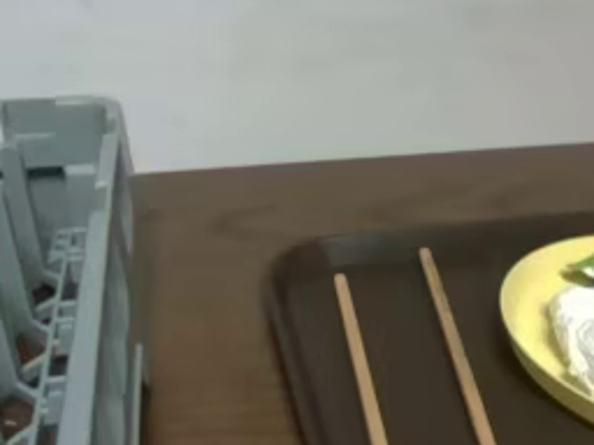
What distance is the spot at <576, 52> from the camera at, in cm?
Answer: approx. 62.5 centimeters
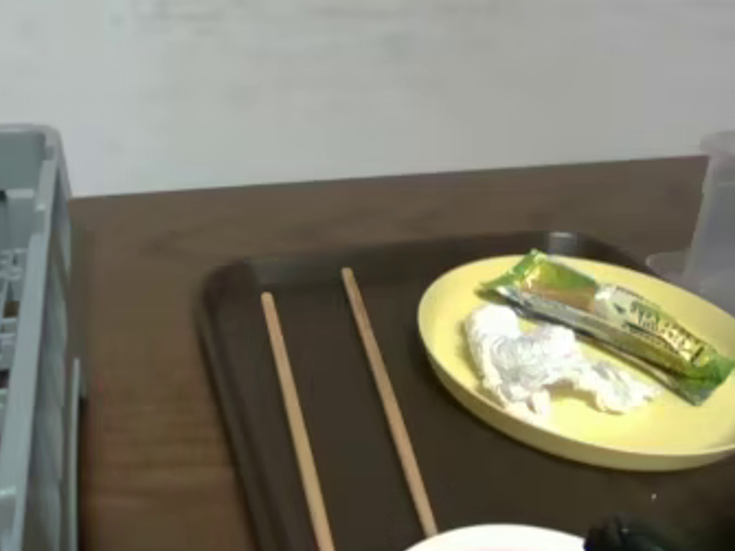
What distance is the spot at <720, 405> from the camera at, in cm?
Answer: approx. 39.2 centimeters
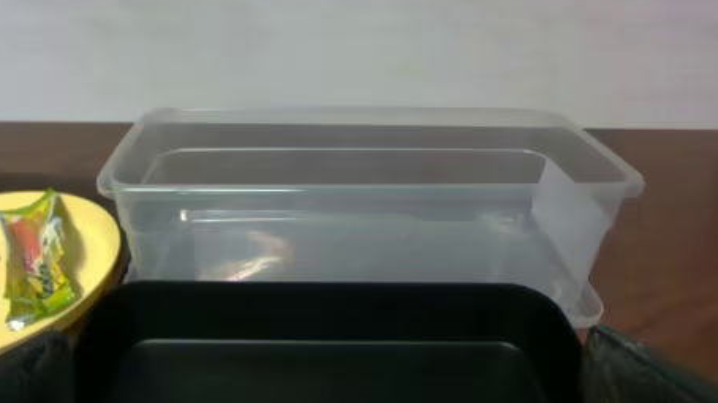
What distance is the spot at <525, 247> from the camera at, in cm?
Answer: approx. 35.8 centimeters
